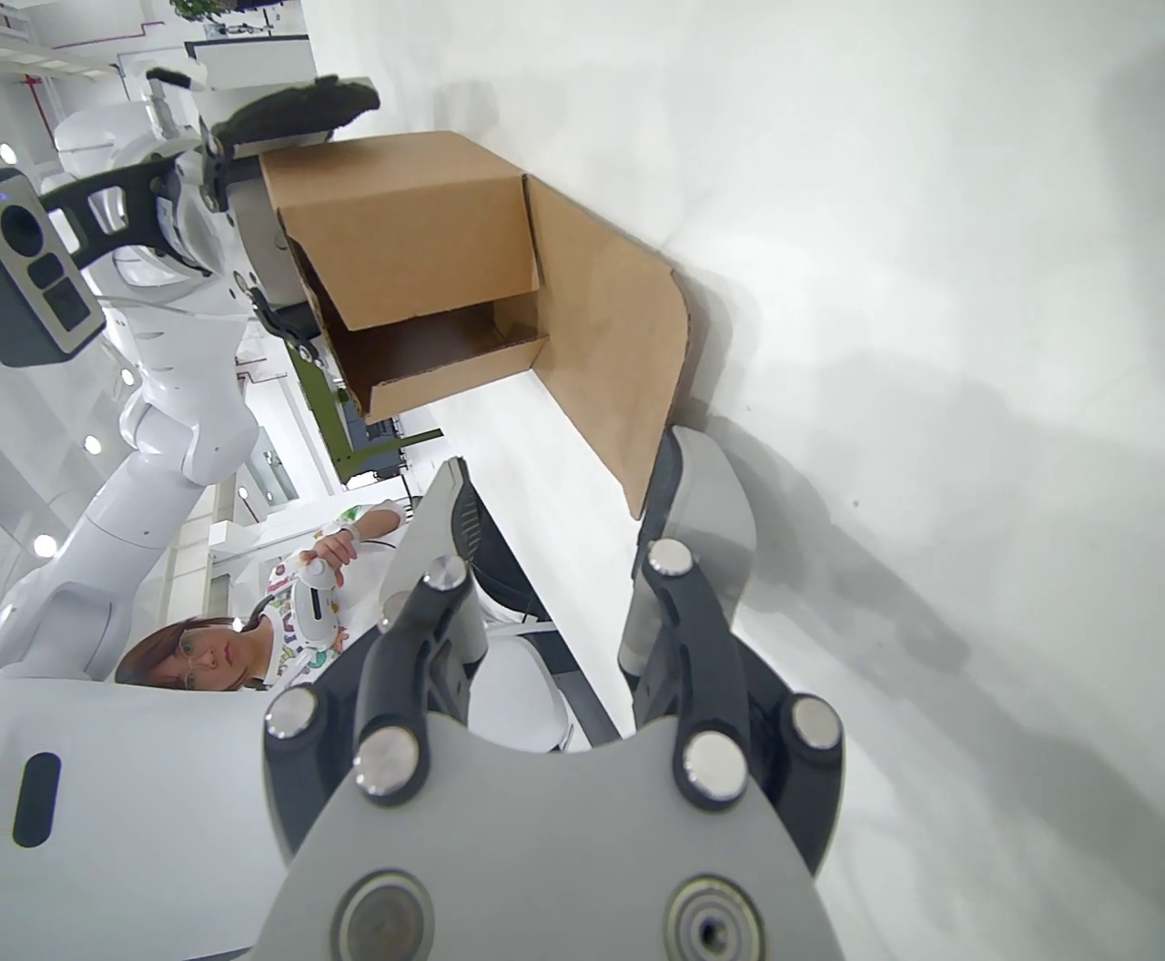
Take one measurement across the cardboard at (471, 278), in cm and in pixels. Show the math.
True size ~ 8.9 cm
Opposite edges: (427, 402), (511, 166)
Apparent size = sqrt((511 - 427)**2 + (402 - 166)**2) = 251 px
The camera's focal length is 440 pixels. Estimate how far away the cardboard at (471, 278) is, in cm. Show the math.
Depth = focal length * true size / apparent size = 440 * 8.9 / 251 = 15.6 cm
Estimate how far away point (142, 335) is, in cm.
31.5
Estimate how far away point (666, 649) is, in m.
0.073
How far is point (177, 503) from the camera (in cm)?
47.1
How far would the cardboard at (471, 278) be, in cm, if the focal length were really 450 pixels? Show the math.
Depth = focal length * true size / apparent size = 450 * 8.9 / 251 = 16.0 cm
